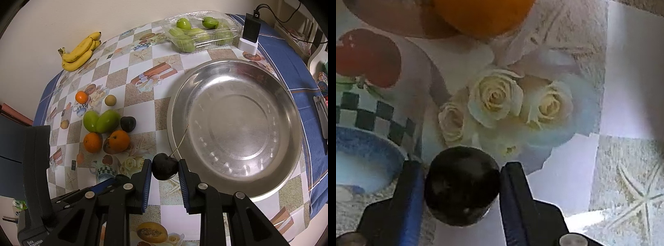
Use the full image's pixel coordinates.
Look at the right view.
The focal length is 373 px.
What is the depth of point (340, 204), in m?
0.127
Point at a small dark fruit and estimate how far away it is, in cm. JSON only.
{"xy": [462, 186], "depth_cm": 11.2}
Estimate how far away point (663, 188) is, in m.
0.159
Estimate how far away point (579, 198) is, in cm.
14.8
